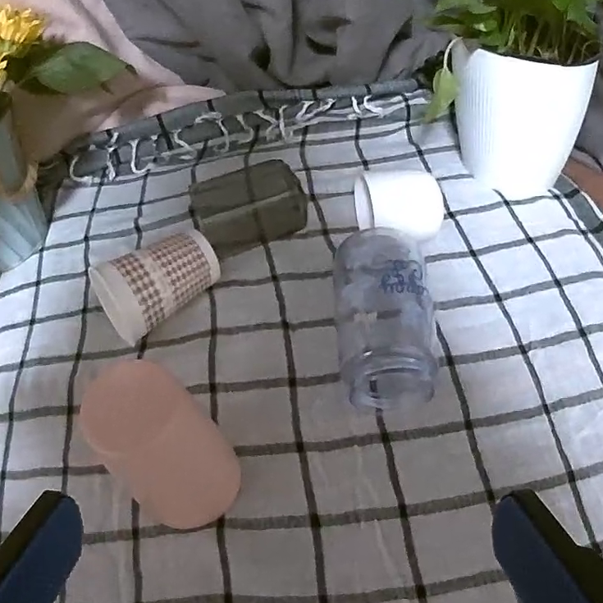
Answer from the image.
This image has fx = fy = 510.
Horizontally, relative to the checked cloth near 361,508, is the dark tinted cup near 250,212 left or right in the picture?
Left.
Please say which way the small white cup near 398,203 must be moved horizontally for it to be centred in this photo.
Left.
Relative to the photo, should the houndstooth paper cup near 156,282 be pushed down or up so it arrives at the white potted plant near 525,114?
Up.
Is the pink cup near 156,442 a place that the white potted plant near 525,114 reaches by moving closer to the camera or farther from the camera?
Closer.
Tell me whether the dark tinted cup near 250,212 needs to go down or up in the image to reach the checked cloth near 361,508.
Down.
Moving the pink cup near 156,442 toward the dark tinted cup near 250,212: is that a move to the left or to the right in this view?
Right.
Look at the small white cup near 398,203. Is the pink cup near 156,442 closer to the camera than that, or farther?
Closer.
